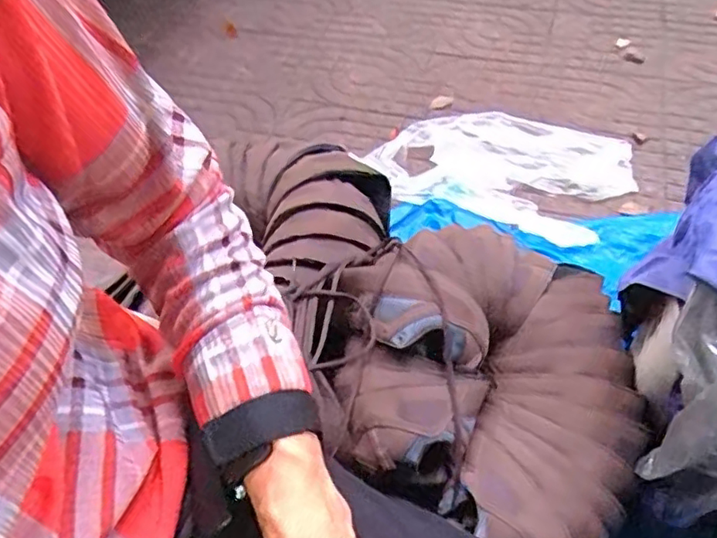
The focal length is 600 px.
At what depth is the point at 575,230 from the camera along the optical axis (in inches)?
39.00

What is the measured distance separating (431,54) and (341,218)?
2.530ft

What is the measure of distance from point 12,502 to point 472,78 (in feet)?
4.225

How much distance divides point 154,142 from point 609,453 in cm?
53.9

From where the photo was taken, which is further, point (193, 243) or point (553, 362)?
point (553, 362)

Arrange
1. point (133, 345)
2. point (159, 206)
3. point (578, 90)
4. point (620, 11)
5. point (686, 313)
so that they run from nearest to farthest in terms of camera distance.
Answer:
point (159, 206) < point (133, 345) < point (686, 313) < point (578, 90) < point (620, 11)

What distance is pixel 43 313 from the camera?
0.670 feet

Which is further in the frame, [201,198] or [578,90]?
[578,90]

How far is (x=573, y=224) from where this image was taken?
1.004 metres

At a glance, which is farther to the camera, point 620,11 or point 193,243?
point 620,11

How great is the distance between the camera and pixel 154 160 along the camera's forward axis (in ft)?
0.958

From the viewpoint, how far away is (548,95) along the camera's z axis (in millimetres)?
1342

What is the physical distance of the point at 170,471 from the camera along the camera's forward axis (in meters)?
0.327

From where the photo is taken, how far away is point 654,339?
0.657 metres

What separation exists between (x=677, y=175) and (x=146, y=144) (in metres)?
1.068

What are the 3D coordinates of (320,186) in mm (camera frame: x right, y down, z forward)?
(-52, -112, 809)

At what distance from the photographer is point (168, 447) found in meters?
0.332

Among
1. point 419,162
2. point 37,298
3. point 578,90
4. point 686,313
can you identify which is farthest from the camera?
point 578,90

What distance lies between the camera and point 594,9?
1.568m

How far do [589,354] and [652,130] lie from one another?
0.737 metres

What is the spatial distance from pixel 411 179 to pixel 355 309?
1.537 feet

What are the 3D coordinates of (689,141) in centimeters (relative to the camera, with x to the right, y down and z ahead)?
(64.1, -24.6, 115.3)

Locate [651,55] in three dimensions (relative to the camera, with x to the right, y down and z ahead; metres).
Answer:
(0.682, -0.497, 1.385)
